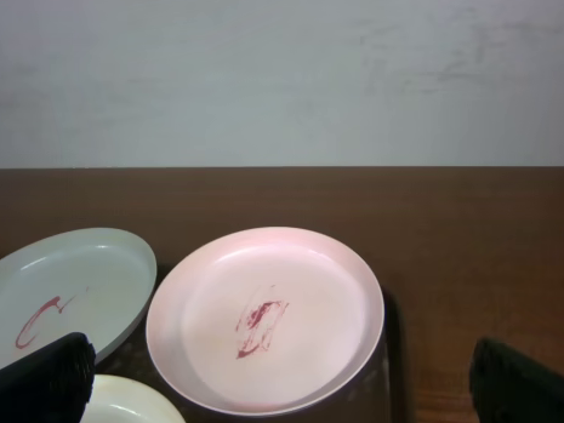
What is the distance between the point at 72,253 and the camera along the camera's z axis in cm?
41.6

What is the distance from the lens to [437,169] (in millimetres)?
599

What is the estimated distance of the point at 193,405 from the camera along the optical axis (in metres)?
0.276

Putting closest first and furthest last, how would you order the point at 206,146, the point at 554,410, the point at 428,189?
the point at 554,410 < the point at 428,189 < the point at 206,146

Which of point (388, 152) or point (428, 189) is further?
point (388, 152)

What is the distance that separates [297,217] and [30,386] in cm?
43.7

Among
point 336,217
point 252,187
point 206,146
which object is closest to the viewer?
point 336,217

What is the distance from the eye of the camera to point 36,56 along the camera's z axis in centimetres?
62.7

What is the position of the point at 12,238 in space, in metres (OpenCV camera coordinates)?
(-0.352, 0.035, 0.508)

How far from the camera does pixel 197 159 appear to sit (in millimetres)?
670

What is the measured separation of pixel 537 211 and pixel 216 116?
18.34 inches

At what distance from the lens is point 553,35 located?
498mm

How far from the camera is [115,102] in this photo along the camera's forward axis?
643 millimetres

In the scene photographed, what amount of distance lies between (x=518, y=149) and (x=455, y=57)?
169 mm

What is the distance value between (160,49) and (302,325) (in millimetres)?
474

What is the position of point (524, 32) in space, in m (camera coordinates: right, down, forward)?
(0.311, -0.230, 0.501)

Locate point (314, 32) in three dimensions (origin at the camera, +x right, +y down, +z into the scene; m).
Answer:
(0.045, -0.249, 0.543)

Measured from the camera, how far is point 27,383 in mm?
71

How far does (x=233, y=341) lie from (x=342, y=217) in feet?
0.770

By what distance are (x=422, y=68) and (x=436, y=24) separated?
0.184 feet

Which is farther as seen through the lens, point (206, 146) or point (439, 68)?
point (206, 146)

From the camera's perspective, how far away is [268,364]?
0.293 metres

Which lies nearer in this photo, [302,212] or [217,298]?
[217,298]
